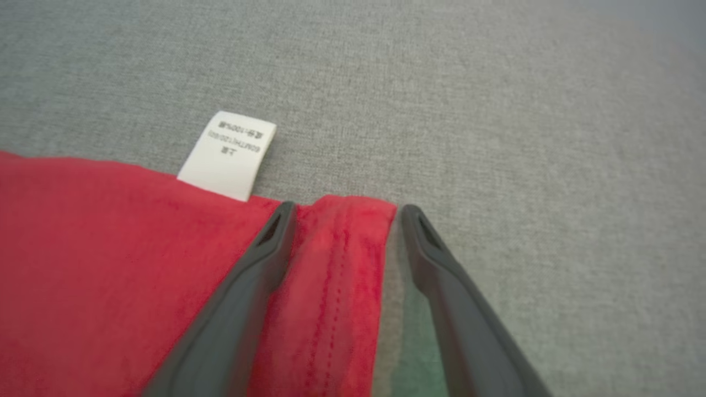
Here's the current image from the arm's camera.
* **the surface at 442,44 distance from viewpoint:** 14.0 cm
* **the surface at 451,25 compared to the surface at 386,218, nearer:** the surface at 386,218
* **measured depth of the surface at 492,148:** 11.6 cm
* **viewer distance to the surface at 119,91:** 11.1 cm
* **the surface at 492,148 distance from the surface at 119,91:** 16.2 cm
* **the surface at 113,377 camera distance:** 7.4 cm
